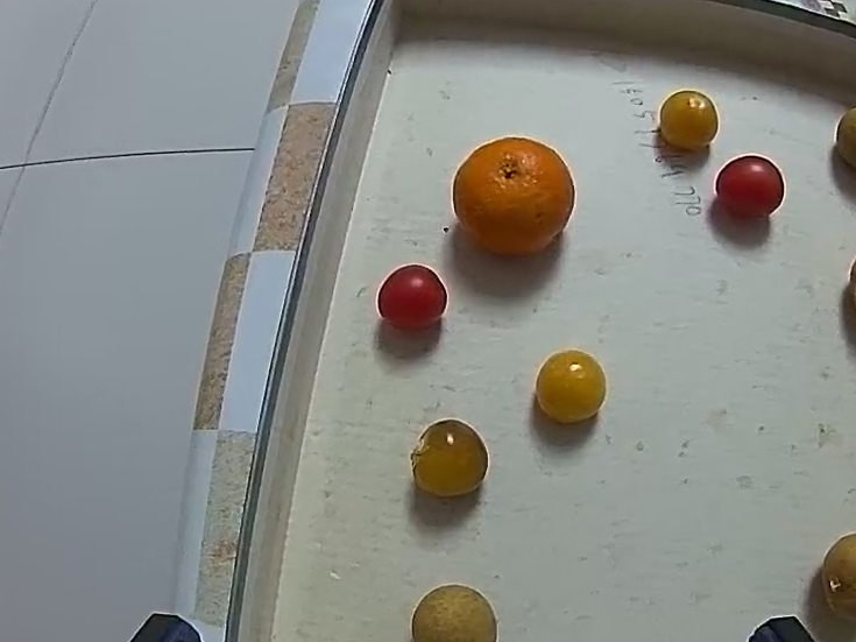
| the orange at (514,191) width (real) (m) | 0.038 |
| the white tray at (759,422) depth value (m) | 0.223 |
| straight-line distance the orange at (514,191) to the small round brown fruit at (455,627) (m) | 0.129 |
